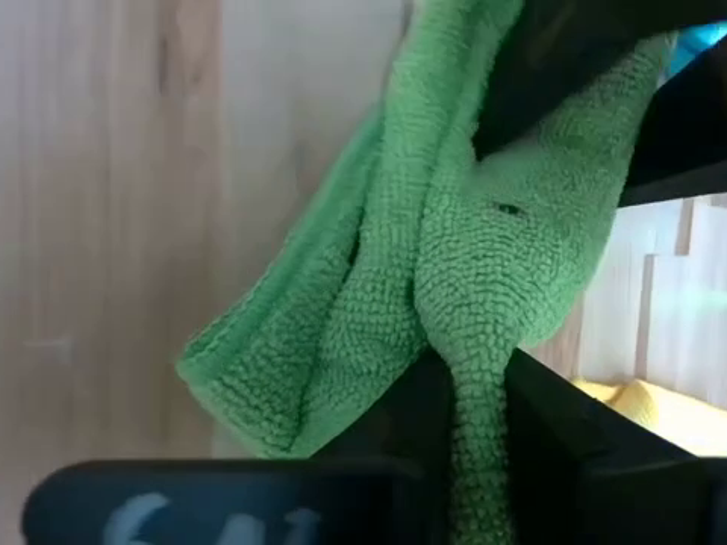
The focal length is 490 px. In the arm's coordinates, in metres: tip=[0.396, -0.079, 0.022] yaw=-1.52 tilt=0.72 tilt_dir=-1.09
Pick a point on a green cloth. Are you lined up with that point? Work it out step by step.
Green cloth: pixel (444, 244)
Where the gripper would land, going straight down: (398, 344)
Error right in the picture ≈ -0.007 m, ignoring height (the point only appears right of the landing spot because of the viewpoint)
Error up in the picture ≈ 0.026 m
Picture right, in the arm's axes = (cos(yaw), sin(yaw)) = (cos(-1.52), sin(-1.52)) = (0.051, -0.999)
Picture up, in the arm's axes = (-sin(yaw), cos(yaw)) = (0.999, 0.051)
Move = error right · picture right + error up · picture up = -0.007 · (0.051, -0.999) + 0.026 · (0.999, 0.051) = (0.026, 0.008) m
New position = tip + move = (0.396, -0.079) + (0.026, 0.008) = (0.422, -0.071) m
Length of the move = √(0.026² + 0.008²) = 0.027 m
Lined up (within 0.02 m)? 0.027 ≥ 0.02, so no
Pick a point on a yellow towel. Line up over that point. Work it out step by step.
Yellow towel: pixel (694, 424)
Where the gripper would land, going straight down: (398, 344)
Error right in the picture ≈ 0.170 m
Error up in the picture ≈ -0.061 m
Picture right, in the arm's axes = (cos(yaw), sin(yaw)) = (cos(-1.52), sin(-1.52)) = (0.051, -0.999)
Picture up, in the arm's axes = (-sin(yaw), cos(yaw)) = (0.999, 0.051)
Move = error right · picture right + error up · picture up = 0.170 · (0.051, -0.999) + (-0.061) · (0.999, 0.051) = (-0.052, -0.173) m
New position = tip + move = (0.396, -0.079) + (-0.052, -0.173) = (0.344, -0.252) m
Length of the move = √((-0.052)² + (-0.173)²) = 0.181 m
Lined up before the move (within 0.02 m)? 0.181 ≥ 0.02, so no
